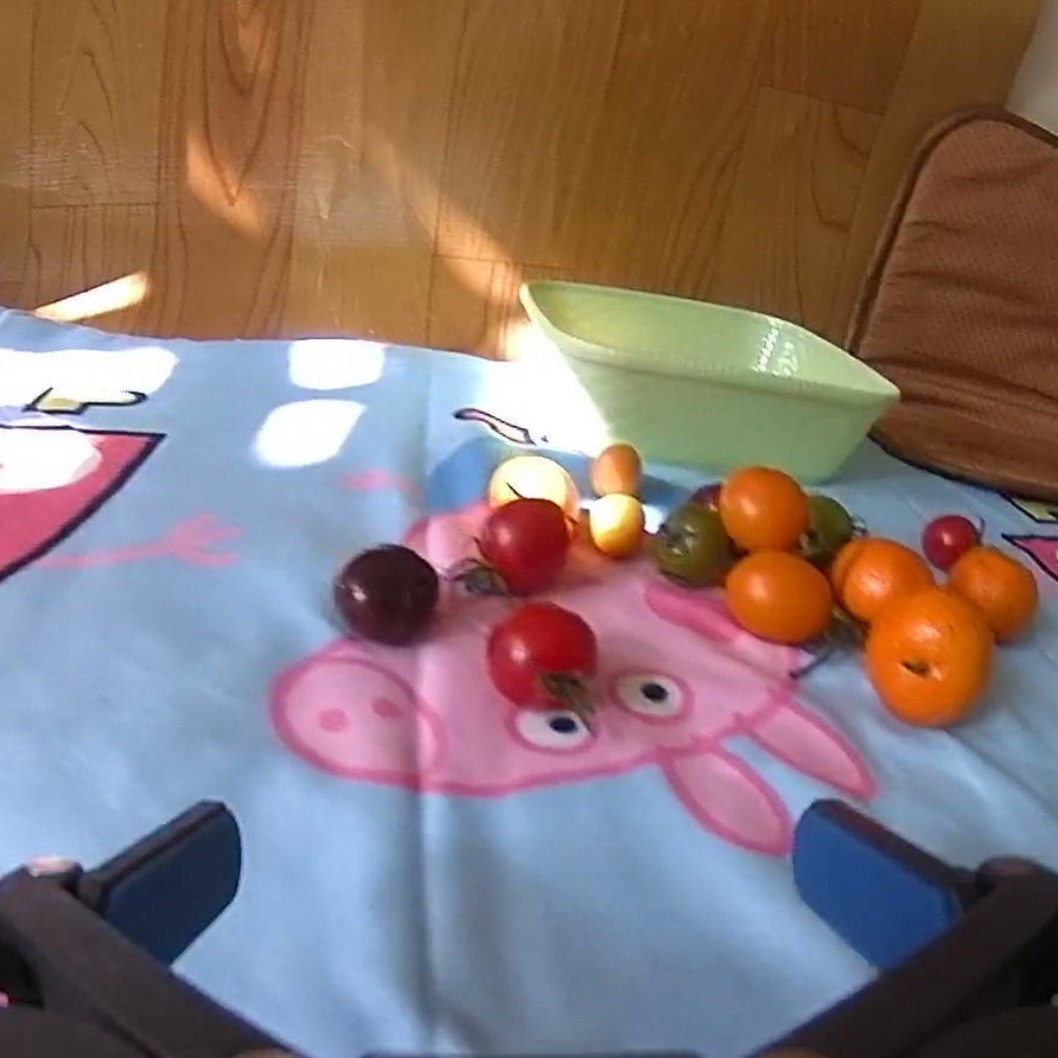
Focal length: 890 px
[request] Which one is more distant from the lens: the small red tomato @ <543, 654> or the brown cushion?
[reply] brown cushion
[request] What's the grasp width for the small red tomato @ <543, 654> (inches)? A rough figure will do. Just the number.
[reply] 1
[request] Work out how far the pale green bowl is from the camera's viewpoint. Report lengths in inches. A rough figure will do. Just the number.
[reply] 14
